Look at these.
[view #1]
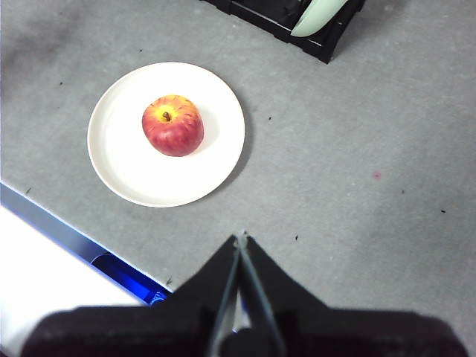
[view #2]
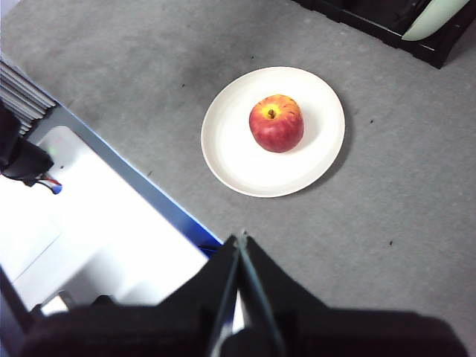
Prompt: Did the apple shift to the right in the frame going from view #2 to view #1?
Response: no

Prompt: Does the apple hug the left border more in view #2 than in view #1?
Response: no

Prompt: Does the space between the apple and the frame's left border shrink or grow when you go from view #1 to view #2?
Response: grow

